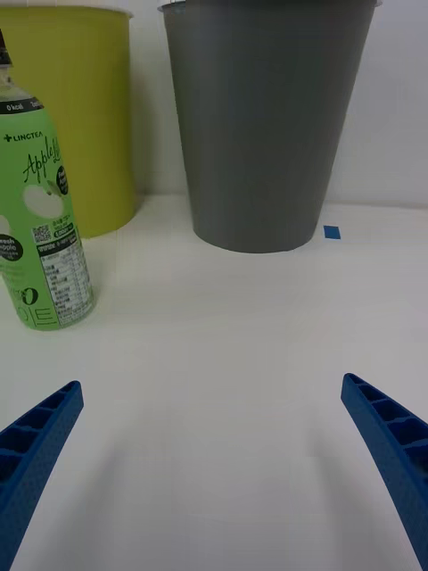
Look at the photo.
Camera distance of pixel <126, 324>? [cm]
29.7
What's the camera depth reading for pixel <351, 461>? [cm]
19.6
Now find how far pixel <37, 252> is from pixel <83, 209>. [cm]
17.3
distance camera pixel <37, 252>
[cm]
25.0
Which would the camera see as farther away: pixel <357, 169> or pixel <82, 456>?
pixel <357, 169>
